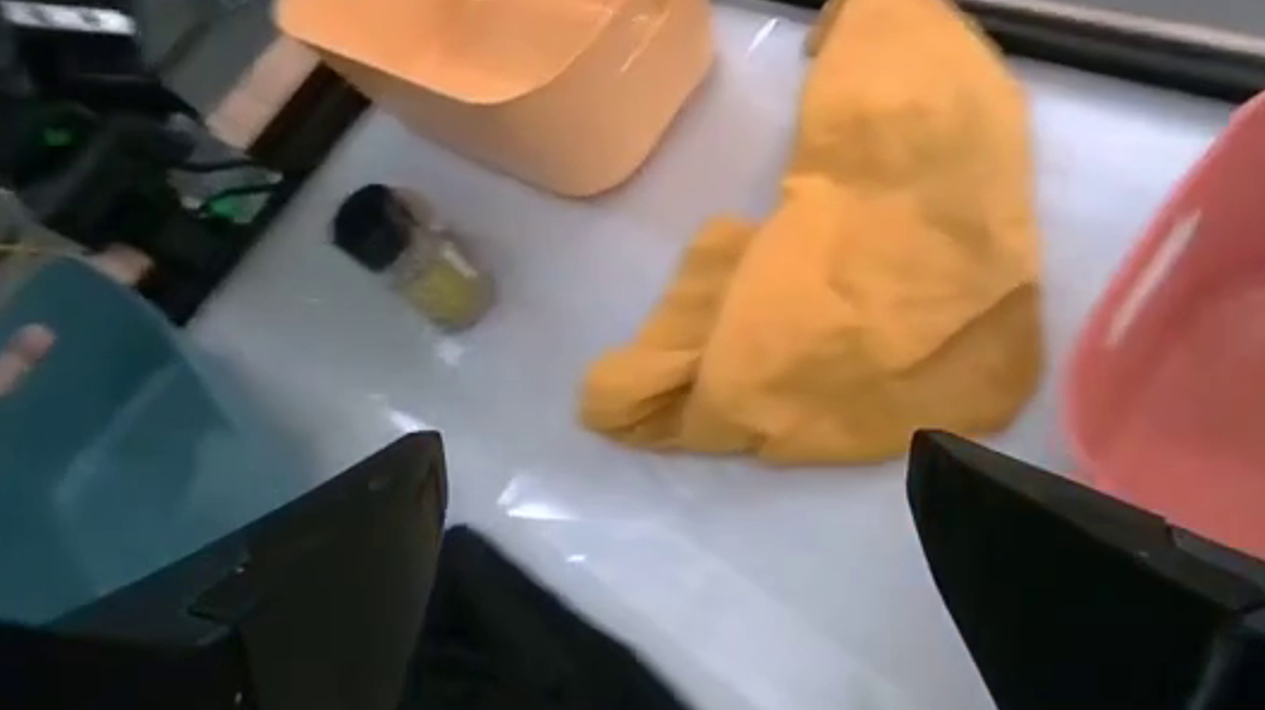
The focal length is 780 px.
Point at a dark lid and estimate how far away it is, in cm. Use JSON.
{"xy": [371, 223], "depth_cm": 41.8}
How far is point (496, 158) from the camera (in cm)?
51.6
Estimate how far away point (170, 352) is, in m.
0.57
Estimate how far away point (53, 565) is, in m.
0.49
